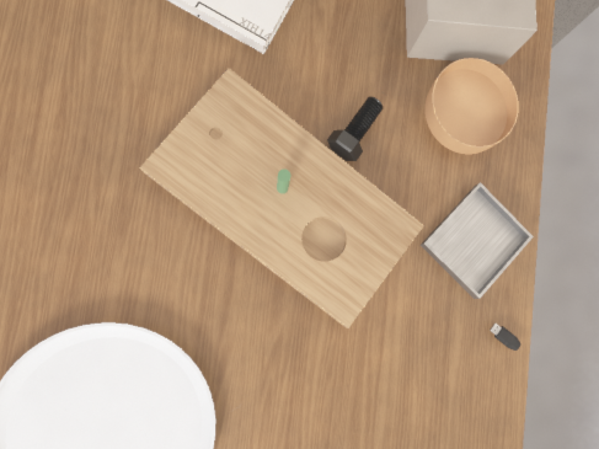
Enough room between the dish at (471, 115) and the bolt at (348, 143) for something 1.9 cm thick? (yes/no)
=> Yes.
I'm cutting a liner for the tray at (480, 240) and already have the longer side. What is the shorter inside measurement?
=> Approx. 6.0 cm.
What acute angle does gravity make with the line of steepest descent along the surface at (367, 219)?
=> Approx. 90°.
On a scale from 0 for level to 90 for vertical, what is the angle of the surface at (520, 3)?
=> Approx. 0°.
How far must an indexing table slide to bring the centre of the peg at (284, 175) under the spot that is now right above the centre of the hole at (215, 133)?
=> Approx. 6.4 cm.
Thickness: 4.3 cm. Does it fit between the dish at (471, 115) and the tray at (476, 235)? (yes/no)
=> No.
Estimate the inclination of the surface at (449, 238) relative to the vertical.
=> Approx. 90°.
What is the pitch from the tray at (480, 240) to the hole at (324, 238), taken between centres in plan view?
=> Approx. 13.1 cm.
